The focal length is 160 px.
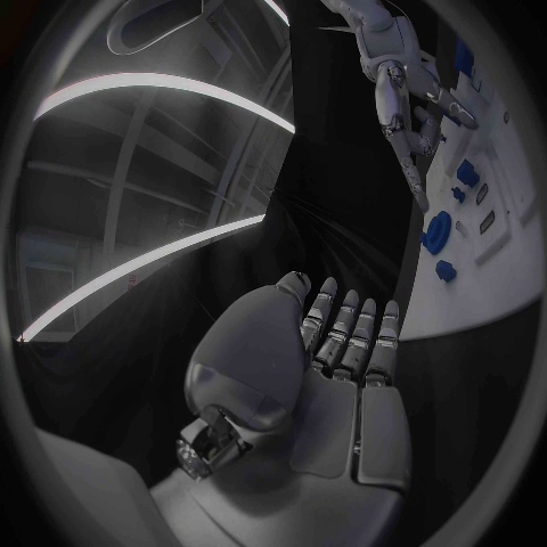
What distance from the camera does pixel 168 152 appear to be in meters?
1.530
